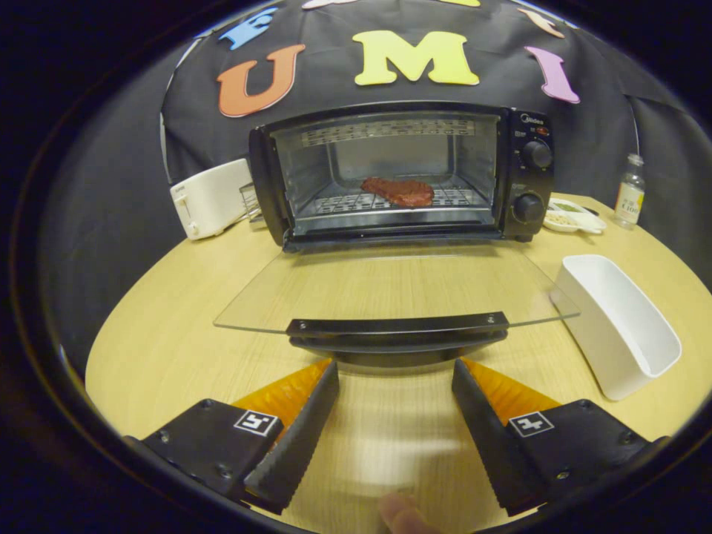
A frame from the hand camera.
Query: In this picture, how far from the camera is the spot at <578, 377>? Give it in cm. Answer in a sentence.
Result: The camera is 9.7 cm from the spot at <578, 377>.
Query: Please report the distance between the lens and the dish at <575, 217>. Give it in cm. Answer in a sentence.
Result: It's about 27.2 cm away.
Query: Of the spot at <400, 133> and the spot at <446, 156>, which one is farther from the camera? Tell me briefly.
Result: The spot at <446, 156>.
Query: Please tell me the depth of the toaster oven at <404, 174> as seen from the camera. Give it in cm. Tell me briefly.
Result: 41.9 cm from the camera.
